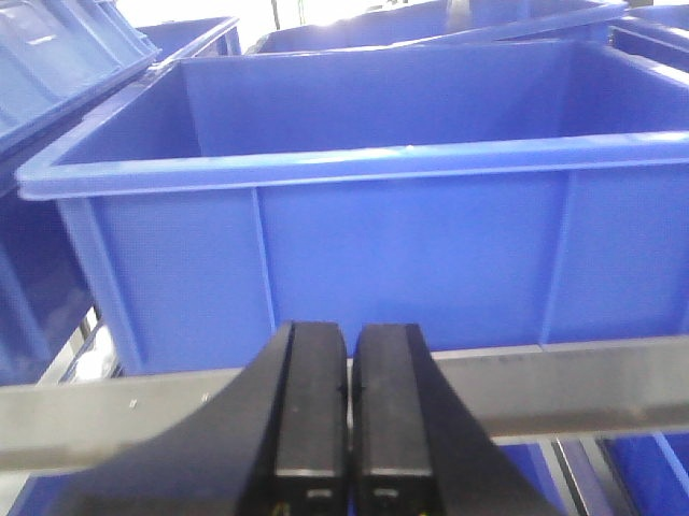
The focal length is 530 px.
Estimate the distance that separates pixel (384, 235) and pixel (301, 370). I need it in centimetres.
The 3D distance between pixel (384, 235) and pixel (301, 370) comes to 24 cm.
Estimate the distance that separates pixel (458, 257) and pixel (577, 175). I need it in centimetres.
The 3D distance between pixel (458, 257) and pixel (577, 175) comes to 9 cm.
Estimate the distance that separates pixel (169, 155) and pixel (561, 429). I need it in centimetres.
The 3D distance between pixel (169, 155) and pixel (561, 429) comes to 43 cm.
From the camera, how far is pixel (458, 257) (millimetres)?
The distance between the lens and pixel (458, 257) is 354 mm.
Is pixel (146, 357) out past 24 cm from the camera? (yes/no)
Yes
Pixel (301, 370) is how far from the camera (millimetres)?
The camera is separated from pixel (301, 370) by 105 mm.
